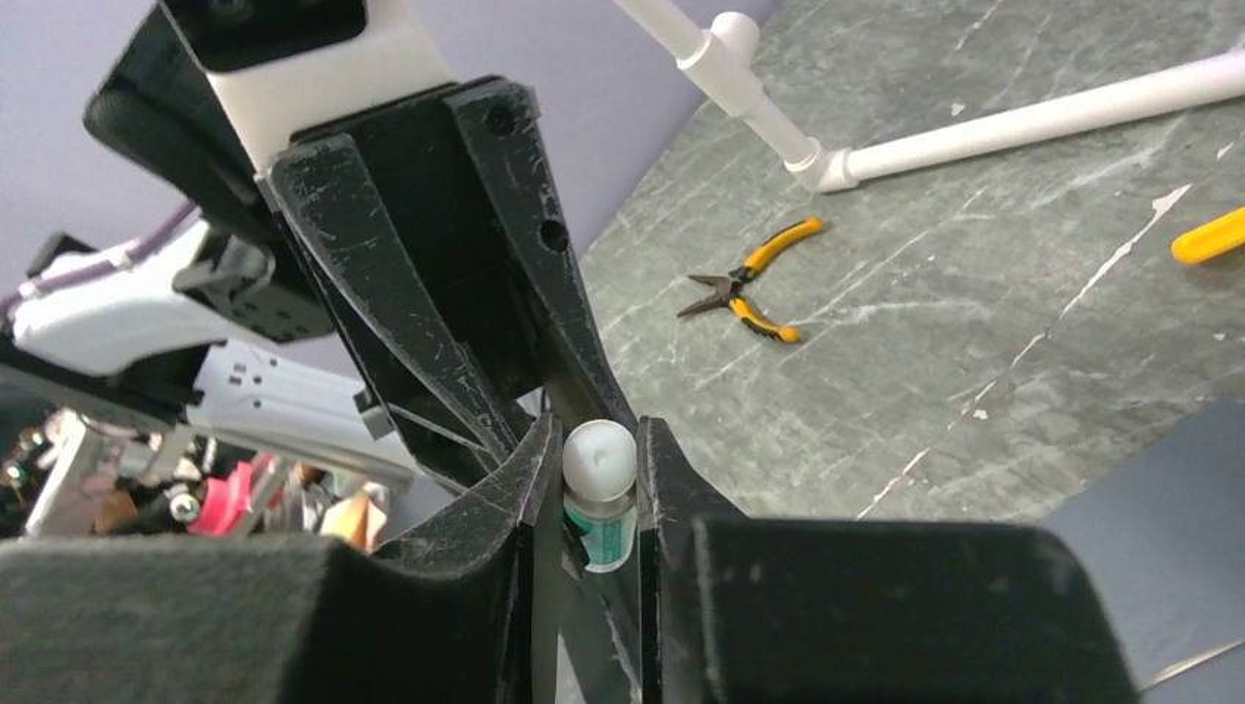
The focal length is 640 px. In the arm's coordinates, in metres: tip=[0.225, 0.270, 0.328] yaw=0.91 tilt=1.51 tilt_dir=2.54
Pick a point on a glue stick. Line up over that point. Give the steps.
Glue stick: pixel (598, 451)
Going straight down, the gripper lands at: (1026, 633)
Error right in the picture ≈ 0.004 m
Error up in the picture ≈ -0.011 m (measured in the arm's xy plane; from this camera angle, the point appears above the landing spot)
Picture right, in the arm's axes = (cos(yaw), sin(yaw)) = (cos(0.91), sin(0.91)) = (0.614, 0.790)
Picture up, in the arm's axes = (-sin(yaw), cos(yaw)) = (-0.790, 0.614)
Move = error right × picture right + error up × picture up = 0.004 × (0.614, 0.790) + (-0.011) × (-0.790, 0.614) = (0.011, -0.004) m
New position = tip + move = (0.225, 0.270) + (0.011, -0.004) = (0.236, 0.266) m
Length of the move = √(0.011² + (-0.004)²) = 0.012 m
Lined up to begin with (within 0.02 m)? 0.012 < 0.02, so yes
